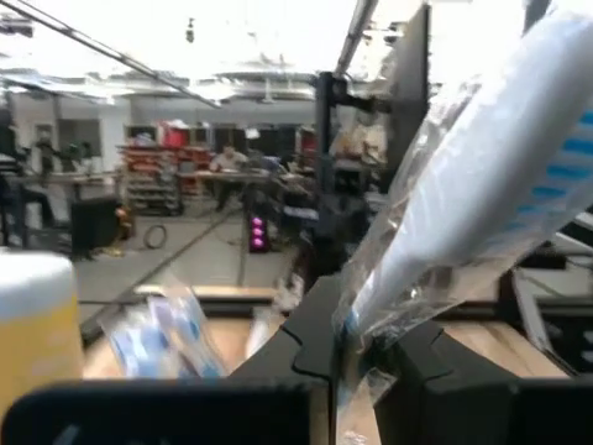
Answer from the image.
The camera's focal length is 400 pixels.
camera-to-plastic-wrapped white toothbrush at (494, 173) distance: 57 mm
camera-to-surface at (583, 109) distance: 50 mm
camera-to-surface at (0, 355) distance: 296 mm
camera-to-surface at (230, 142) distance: 5059 mm
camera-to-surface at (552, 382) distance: 34 mm
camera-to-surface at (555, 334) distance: 754 mm
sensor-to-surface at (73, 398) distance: 36 mm
